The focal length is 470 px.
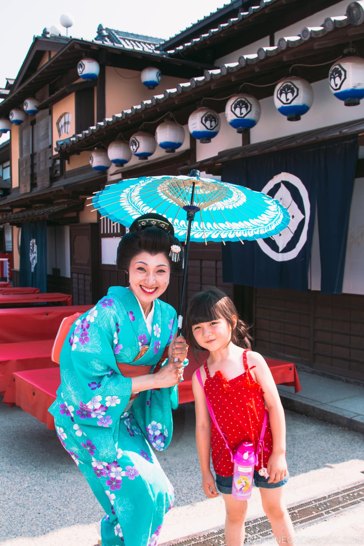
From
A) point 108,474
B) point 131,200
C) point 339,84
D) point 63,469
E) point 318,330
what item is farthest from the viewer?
point 318,330

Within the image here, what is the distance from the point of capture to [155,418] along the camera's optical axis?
250 centimetres

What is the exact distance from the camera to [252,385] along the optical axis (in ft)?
7.80

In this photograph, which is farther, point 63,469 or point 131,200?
point 63,469

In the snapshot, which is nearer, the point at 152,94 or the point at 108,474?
the point at 108,474

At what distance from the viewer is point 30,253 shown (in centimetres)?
1648

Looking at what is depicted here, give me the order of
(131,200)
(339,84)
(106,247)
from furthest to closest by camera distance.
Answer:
1. (106,247)
2. (339,84)
3. (131,200)

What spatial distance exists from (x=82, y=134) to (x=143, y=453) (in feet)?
28.6

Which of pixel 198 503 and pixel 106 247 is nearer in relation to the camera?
pixel 198 503

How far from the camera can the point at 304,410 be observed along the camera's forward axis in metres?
5.35

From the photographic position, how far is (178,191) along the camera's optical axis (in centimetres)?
300

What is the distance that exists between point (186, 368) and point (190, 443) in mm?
999

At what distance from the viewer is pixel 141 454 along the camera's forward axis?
2.31 meters

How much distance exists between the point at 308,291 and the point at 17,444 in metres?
4.25

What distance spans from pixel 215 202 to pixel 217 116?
4.51 metres

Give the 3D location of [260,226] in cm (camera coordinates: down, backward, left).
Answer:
(-34, -336, -57)

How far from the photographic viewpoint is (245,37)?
27.5 ft

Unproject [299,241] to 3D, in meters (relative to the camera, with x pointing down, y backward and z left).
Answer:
(-0.39, -5.82, -1.46)

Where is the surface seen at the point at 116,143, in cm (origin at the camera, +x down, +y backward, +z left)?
(-263, -941, 132)

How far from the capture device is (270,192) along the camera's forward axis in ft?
20.3

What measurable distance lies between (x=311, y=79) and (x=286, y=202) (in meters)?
1.68

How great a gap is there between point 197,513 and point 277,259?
3.62m

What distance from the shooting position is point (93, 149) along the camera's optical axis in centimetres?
1116
